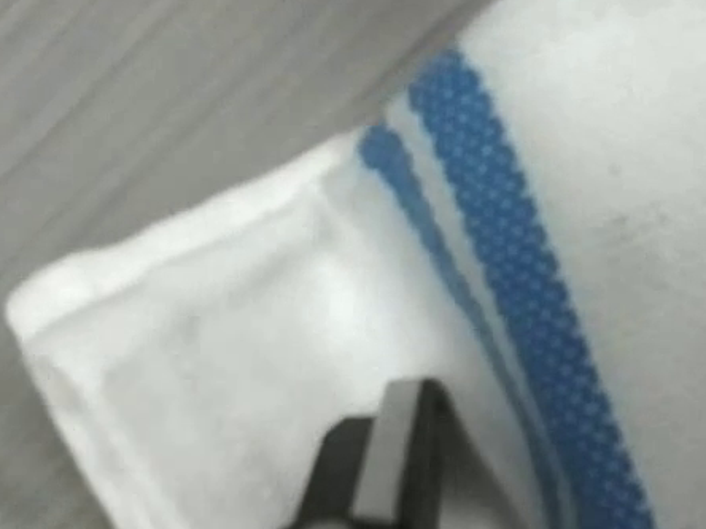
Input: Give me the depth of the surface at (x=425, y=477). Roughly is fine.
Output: Roughly 13cm.
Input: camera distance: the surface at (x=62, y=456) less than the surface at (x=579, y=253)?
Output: No.
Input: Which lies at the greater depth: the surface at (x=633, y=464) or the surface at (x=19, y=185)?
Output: The surface at (x=19, y=185).
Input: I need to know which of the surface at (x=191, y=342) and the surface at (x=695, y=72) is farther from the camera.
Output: The surface at (x=191, y=342).
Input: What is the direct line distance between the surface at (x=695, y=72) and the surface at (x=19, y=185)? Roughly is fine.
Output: Roughly 10cm.
